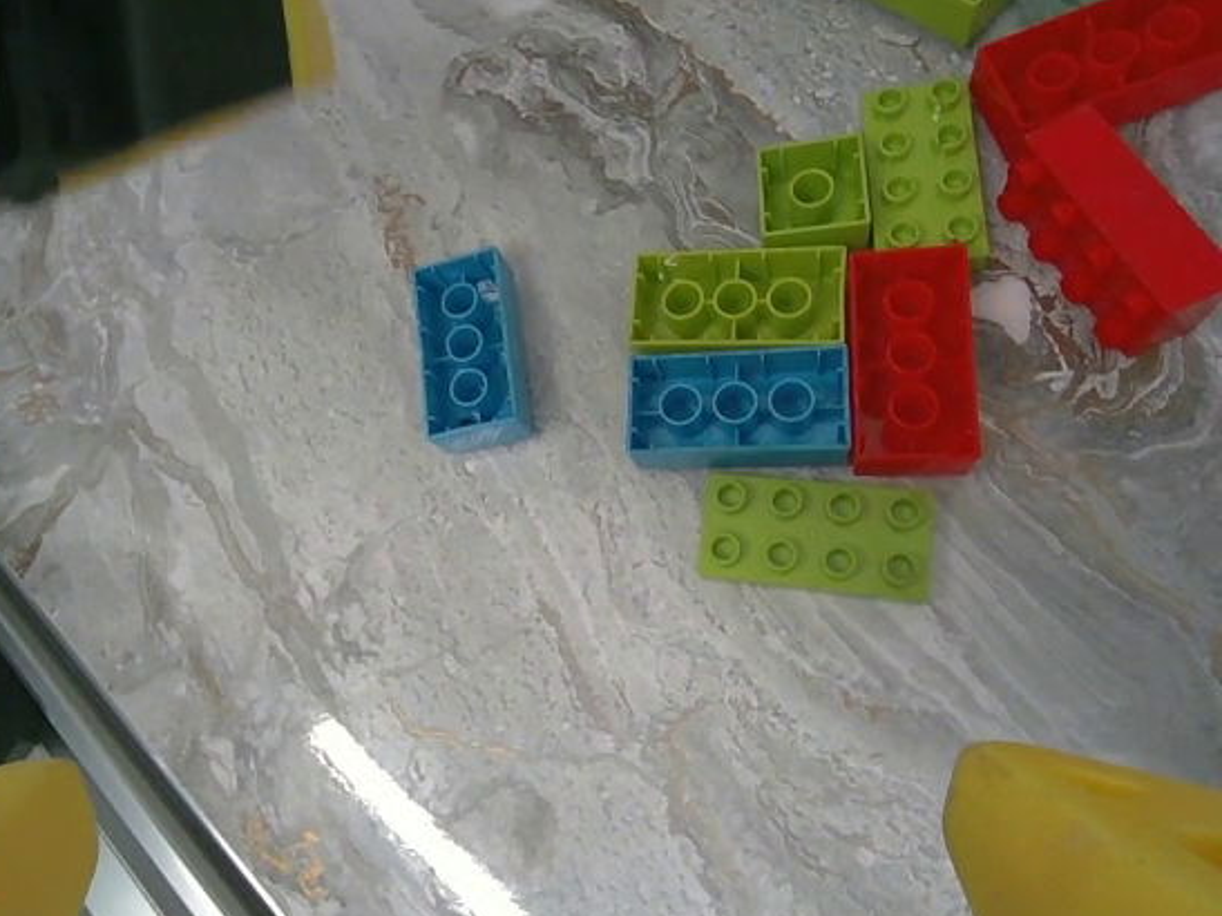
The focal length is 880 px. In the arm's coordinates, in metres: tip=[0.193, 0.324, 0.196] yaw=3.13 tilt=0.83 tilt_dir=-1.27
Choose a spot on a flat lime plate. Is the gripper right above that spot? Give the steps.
Flat lime plate: at (818, 535)
Spot straight below the gripper: (714, 774)
Offset right in the picture ≈ 0.037 m
Offset up in the picture ≈ 0.064 m
Picture right, in the arm's axes = (cos(yaw), sin(yaw)) = (cos(3.13), sin(3.13)) = (-1.000, 0.012)
Picture up, in the arm's axes = (-sin(yaw), cos(yaw)) = (-0.012, -1.000)
Move = offset right · picture right + offset up · picture up = 0.037 · (-1.000, 0.012) + 0.064 · (-0.012, -1.000) = (-0.038, -0.064) m
New position = tip + move = (0.193, 0.324) + (-0.038, -0.064) = (0.155, 0.260) m
Distance to move = √((-0.038)² + (-0.064)²) = 0.074 m
Lined up (within 0.02 m)? 0.074 ≥ 0.02, so no
